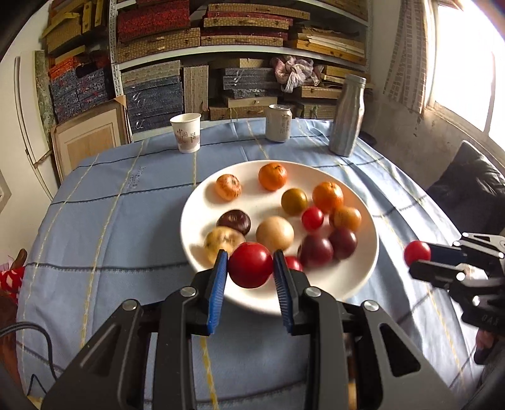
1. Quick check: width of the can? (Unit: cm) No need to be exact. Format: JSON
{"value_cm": 6}
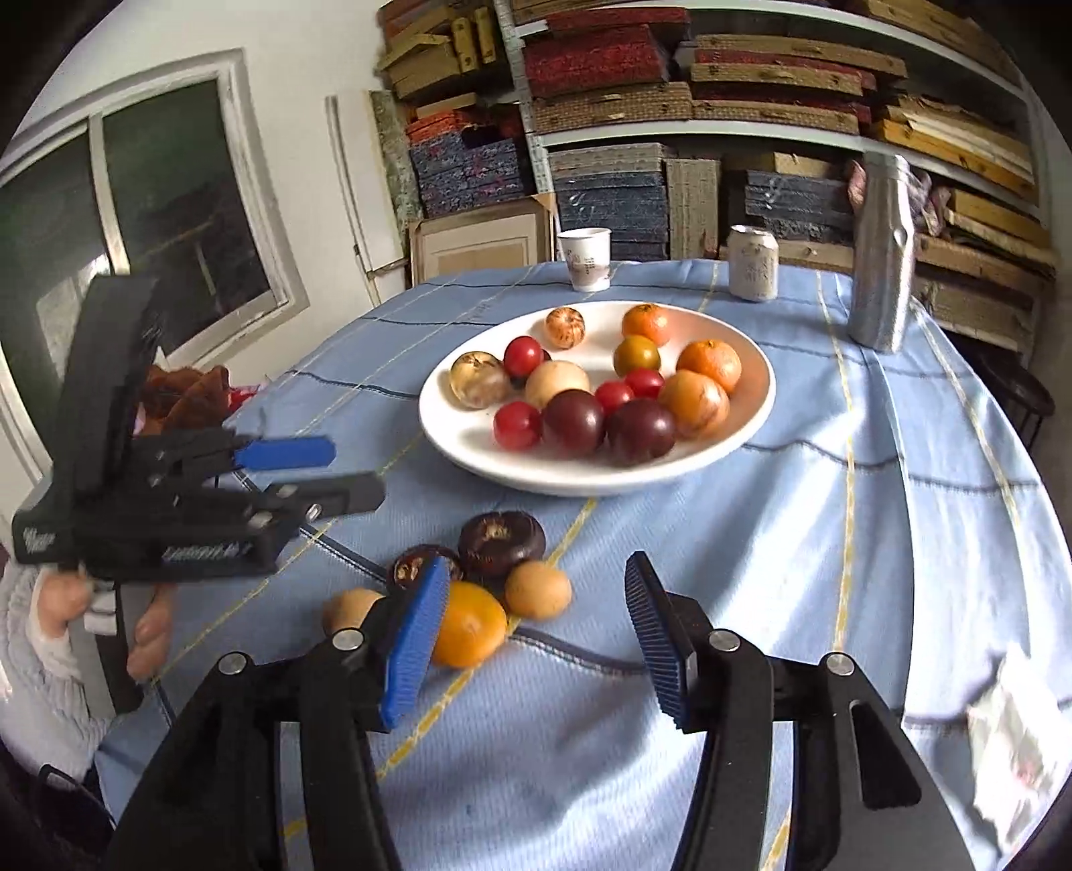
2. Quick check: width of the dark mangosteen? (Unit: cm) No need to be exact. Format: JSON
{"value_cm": 4}
